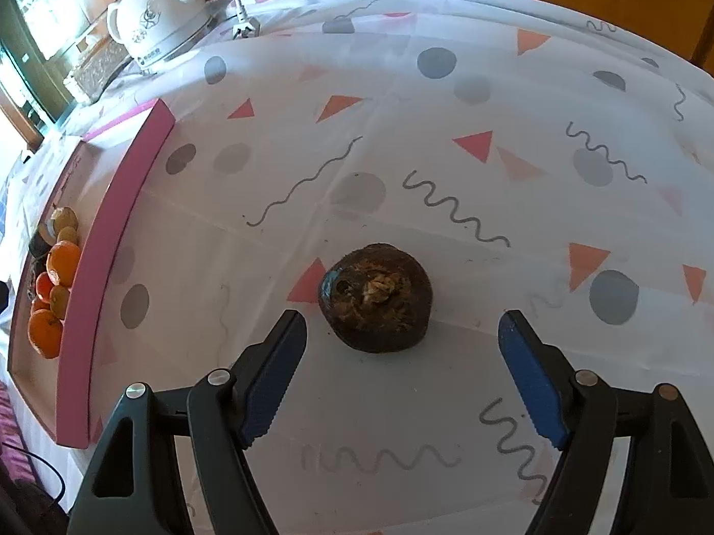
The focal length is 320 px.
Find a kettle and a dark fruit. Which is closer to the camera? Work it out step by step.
Kettle: at (174, 8), depth ≈ 27.4 cm
Dark fruit: at (375, 294), depth ≈ 11.8 cm
Comparison: 11.8 < 27.4
Closer: dark fruit
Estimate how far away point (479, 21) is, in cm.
19.9
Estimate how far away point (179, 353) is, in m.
0.13
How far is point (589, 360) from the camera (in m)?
0.12
